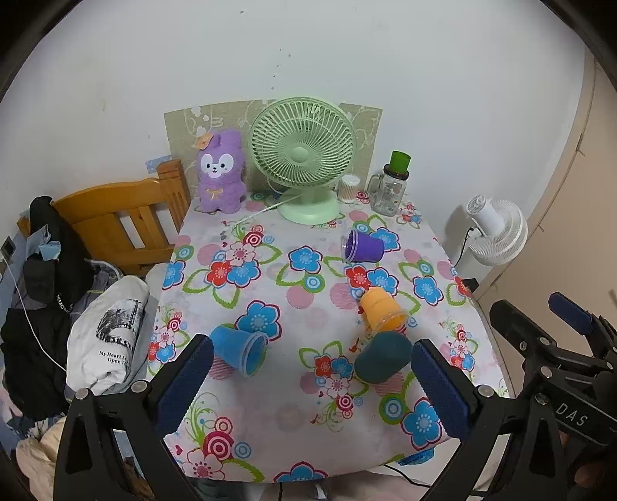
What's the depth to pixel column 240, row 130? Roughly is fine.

54 cm

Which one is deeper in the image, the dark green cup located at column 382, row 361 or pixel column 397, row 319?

pixel column 397, row 319

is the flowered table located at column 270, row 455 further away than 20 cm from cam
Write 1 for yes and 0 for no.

1

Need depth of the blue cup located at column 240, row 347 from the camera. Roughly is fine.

32 cm

